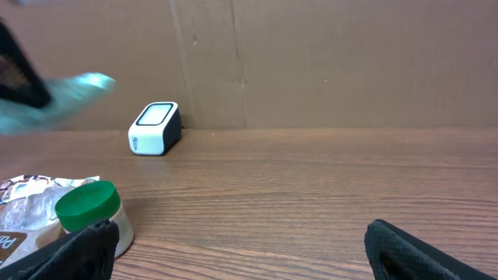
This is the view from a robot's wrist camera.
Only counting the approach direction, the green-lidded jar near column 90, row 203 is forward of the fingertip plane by 163 mm.
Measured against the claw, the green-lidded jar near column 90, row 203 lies left.
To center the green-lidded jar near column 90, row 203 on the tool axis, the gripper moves 184 mm left and 120 mm down.
